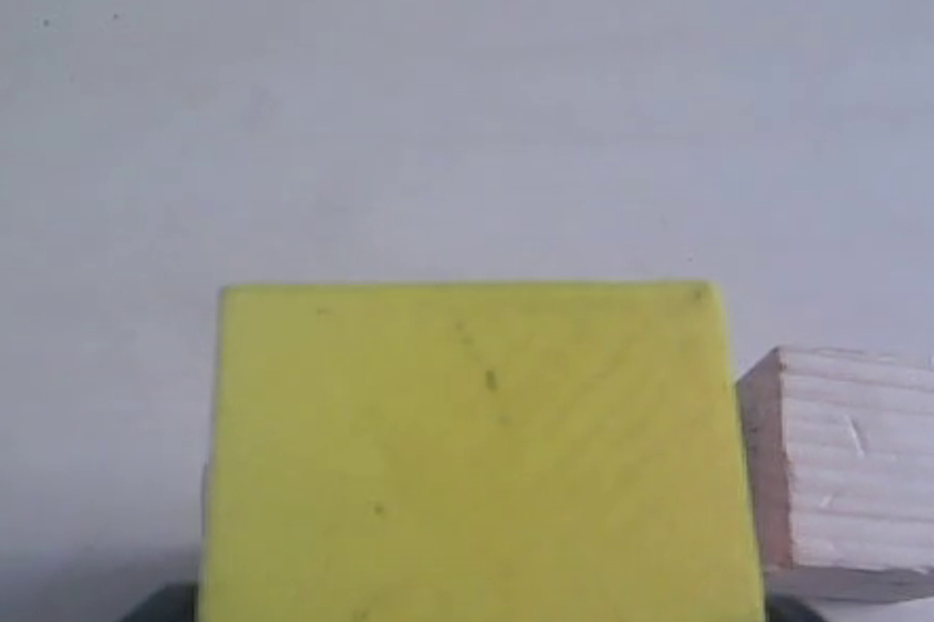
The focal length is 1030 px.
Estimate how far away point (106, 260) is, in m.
0.27
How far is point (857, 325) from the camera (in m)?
0.29
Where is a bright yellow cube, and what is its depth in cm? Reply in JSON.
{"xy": [473, 551], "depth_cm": 10.0}
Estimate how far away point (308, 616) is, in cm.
9.7
